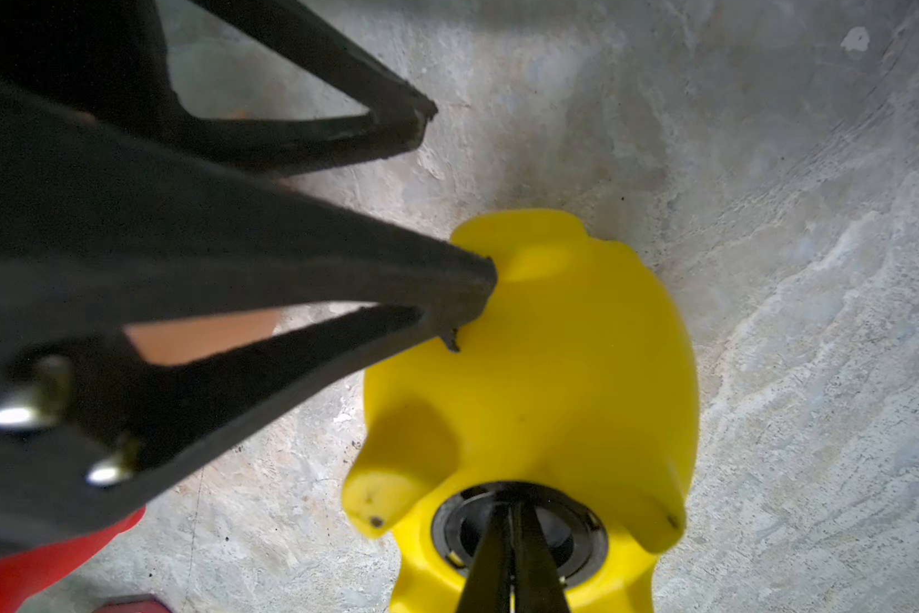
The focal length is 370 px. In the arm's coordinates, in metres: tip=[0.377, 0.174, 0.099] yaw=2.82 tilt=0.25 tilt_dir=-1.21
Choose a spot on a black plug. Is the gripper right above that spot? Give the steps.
Black plug: at (581, 532)
Going straight down, the gripper lands at: (536, 364)
Offset right in the image: about 0.020 m
Offset up in the image: about 0.001 m
Image right, in the arm's axes = (cos(yaw), sin(yaw)) = (cos(2.82), sin(2.82)) = (-0.949, 0.316)
Image up, in the arm's axes = (-sin(yaw), cos(yaw)) = (-0.316, -0.949)
Move = offset right * image right + offset up * image up = 0.020 * (-0.949, 0.316) + 0.001 * (-0.316, -0.949) = (-0.019, 0.005) m
Goal = tip + move = (0.377, 0.174) + (-0.019, 0.005) = (0.358, 0.179) m
Distance to move = sqrt((-0.019)^2 + 0.005^2) = 0.01965 m
Lined up (within 0.02 m)? 0.01965 < 0.02, so yes
